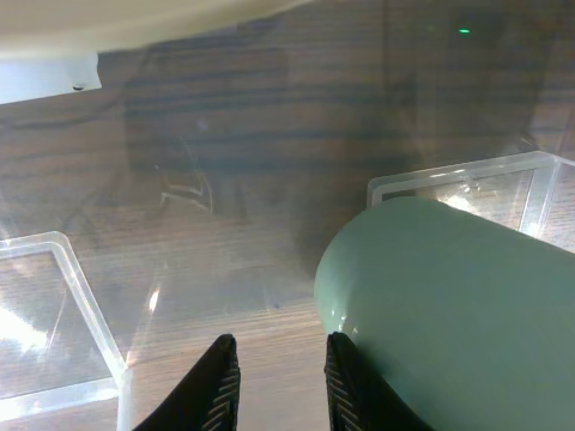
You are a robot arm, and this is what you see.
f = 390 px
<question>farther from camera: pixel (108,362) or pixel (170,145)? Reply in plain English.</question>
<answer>Pixel (108,362).</answer>
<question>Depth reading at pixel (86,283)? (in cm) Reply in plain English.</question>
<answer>Approximately 13.7 cm.</answer>
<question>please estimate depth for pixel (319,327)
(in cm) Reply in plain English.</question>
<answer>It's roughly 16.9 cm from the lens.</answer>
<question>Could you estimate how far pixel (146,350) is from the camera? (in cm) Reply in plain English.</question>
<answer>Its depth is about 15.8 cm.</answer>
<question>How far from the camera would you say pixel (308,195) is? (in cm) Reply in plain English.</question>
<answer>Roughly 13.7 cm.</answer>
